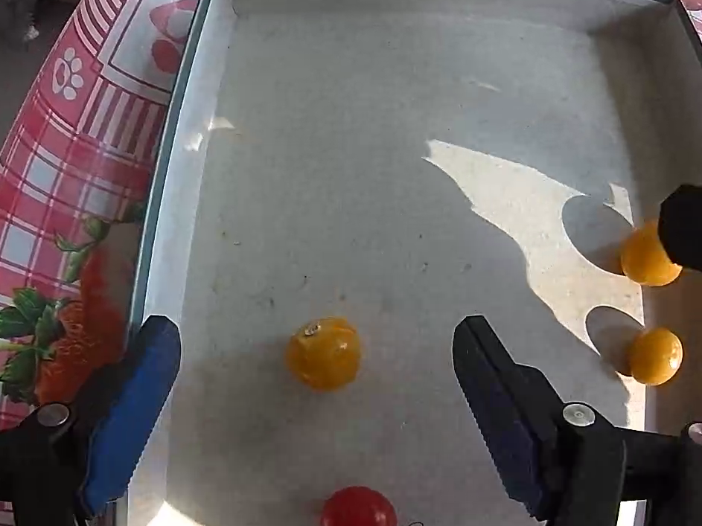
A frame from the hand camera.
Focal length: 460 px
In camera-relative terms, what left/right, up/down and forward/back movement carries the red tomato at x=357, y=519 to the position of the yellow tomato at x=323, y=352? 9mm to the left / 46mm up / 18mm forward.
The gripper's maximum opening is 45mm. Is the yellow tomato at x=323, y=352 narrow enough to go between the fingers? Yes.
